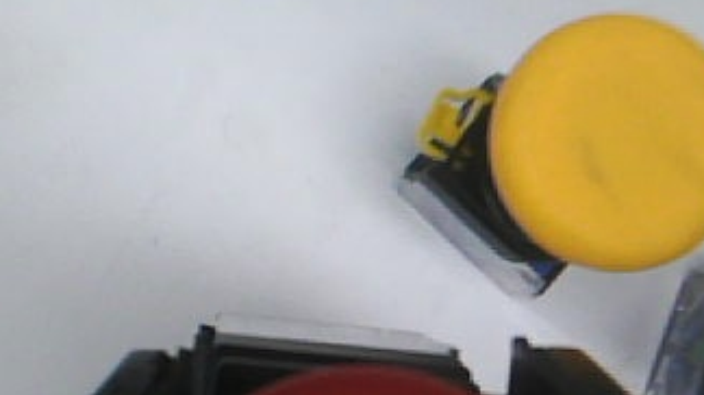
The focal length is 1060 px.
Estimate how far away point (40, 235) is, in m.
0.214
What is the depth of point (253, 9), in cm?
22.4
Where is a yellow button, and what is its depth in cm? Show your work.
Location: (618, 131)
Edge pixels: (617, 16), (617, 270)
Size in the image = 270 - 16 = 254 px
Physical size ~ 3.7 cm
Distance from the camera = focal length * physical size / size in the image = 1060 * 3.7 / 254 = 15.4 cm
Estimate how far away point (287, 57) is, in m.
0.224
